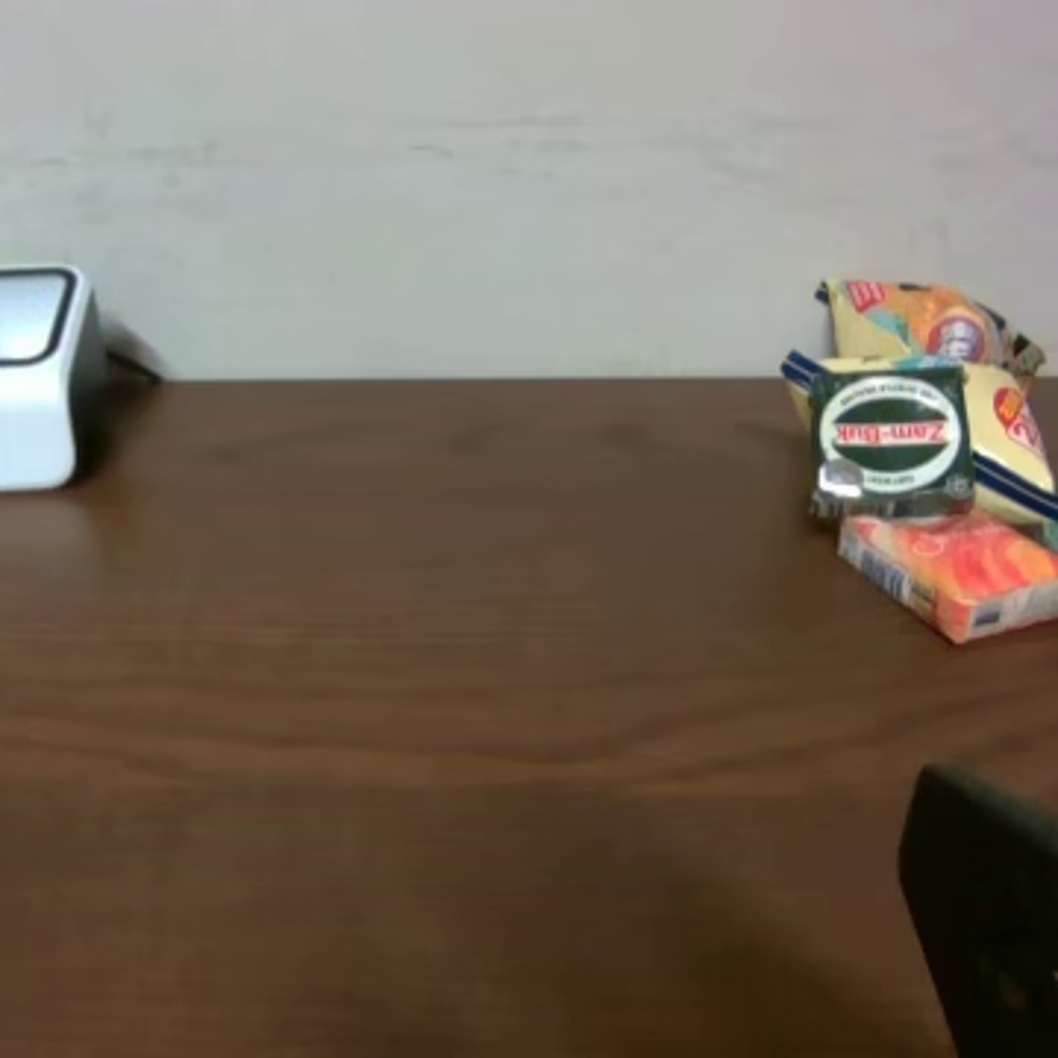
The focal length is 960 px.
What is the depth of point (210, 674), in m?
0.38
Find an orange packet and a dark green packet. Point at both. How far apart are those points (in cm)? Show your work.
Orange packet: at (956, 568), depth ≈ 37.9 cm
Dark green packet: at (891, 451), depth ≈ 41.3 cm
Difference across the image ≈ 5.0 cm
Depth difference = 41.3 − 37.9 = 3.4 cm
Straight-line distance = √(difference across the image² + depth difference²) = √(5.0² + 3.4²) = 6.0 cm
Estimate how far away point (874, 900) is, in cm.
28.0
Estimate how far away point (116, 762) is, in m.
0.34
